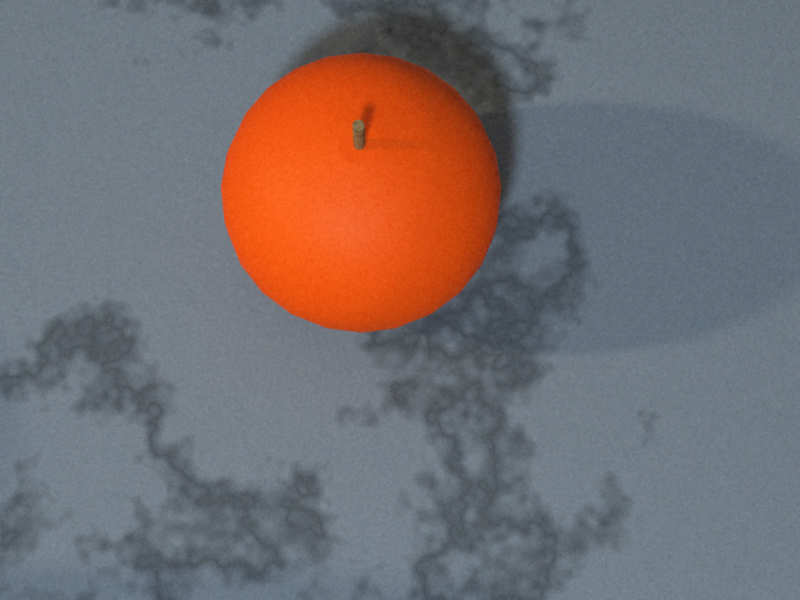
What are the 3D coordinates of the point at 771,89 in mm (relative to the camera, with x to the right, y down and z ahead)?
(95, -54, 391)

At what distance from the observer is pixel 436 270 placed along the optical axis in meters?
0.331

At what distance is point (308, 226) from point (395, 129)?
0.028 metres

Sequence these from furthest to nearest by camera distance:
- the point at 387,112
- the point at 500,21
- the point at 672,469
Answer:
the point at 500,21 → the point at 672,469 → the point at 387,112

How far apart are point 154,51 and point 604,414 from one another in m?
0.146

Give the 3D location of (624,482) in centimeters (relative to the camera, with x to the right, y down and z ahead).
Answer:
(5.3, 4.3, 36.2)

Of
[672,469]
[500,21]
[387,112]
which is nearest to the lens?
[387,112]

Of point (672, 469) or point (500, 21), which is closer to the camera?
point (672, 469)

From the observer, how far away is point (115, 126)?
0.387 m

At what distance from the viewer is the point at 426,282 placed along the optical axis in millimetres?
332

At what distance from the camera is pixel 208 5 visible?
1.302 ft

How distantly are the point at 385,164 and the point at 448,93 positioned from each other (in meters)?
0.027

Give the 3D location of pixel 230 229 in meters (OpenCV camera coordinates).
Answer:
(-0.038, -0.016, 0.342)

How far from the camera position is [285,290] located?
1.101 ft

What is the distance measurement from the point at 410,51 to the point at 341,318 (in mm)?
89

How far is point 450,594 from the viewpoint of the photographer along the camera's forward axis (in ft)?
1.162

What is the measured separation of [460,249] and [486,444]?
0.056m

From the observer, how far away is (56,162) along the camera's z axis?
0.384m

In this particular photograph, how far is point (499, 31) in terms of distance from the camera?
0.395 m

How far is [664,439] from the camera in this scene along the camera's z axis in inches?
14.37

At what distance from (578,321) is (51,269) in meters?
0.129

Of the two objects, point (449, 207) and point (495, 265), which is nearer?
point (449, 207)

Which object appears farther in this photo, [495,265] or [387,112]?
[495,265]
